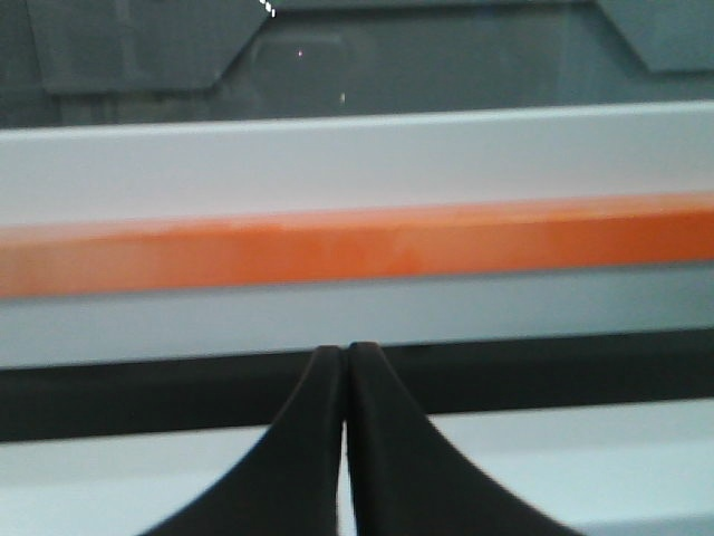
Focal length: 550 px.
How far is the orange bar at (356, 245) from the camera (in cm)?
21.3
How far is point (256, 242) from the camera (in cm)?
20.7
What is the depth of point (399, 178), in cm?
22.4
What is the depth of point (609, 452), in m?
0.236
